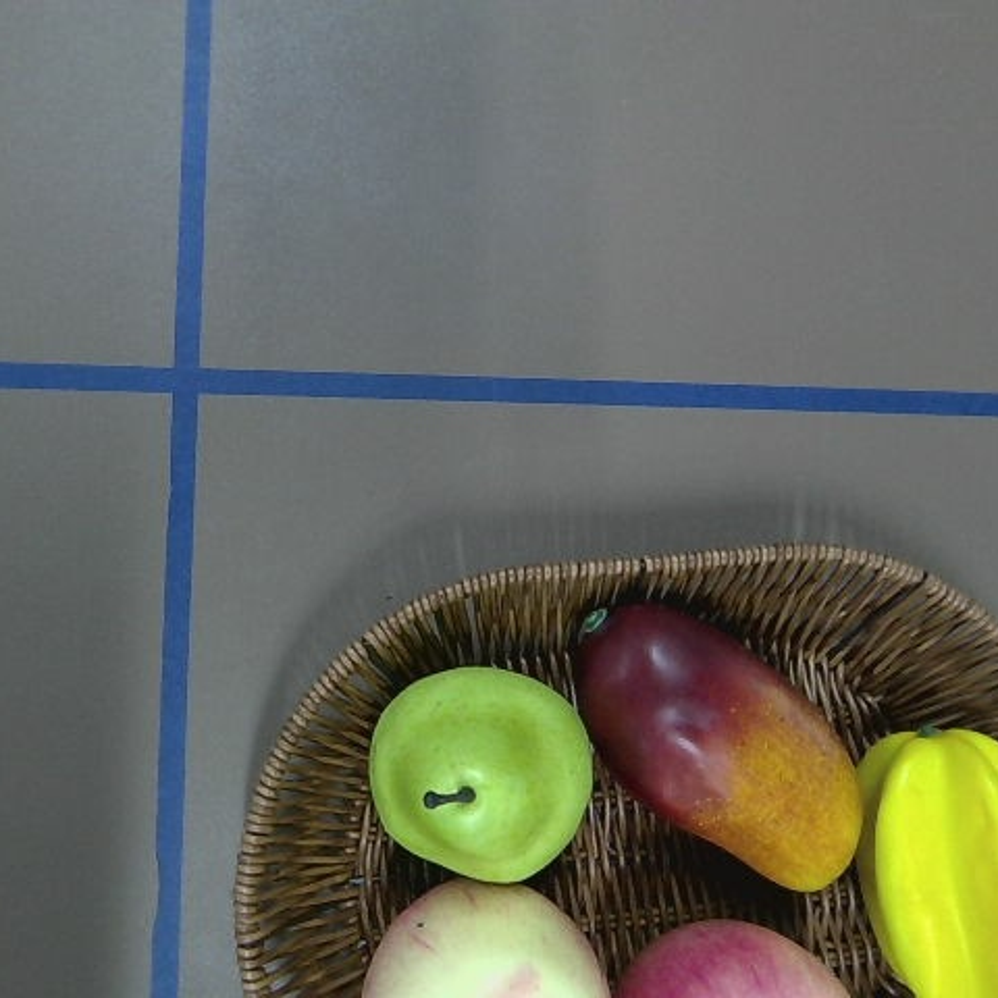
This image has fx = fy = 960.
How wide does the hand have to open to take the red-orange mango?
a: 0.035 m
b: 0.061 m
b

Width across the green pear-like fruit at column 481, row 776, please.
a: 0.035 m
b: 0.051 m
c: 0.074 m
d: 0.108 m
c

Compute the depth of the yellow ribbed fruit at column 949, row 861 in camera coordinates.
a: 0.314 m
b: 0.150 m
a

Give me the direct distance from the green pear-like fruit at column 481, row 776 to the oval woven wicker basket at column 317, row 772.
a: 0.027 m
b: 0.070 m
c: 0.043 m
b

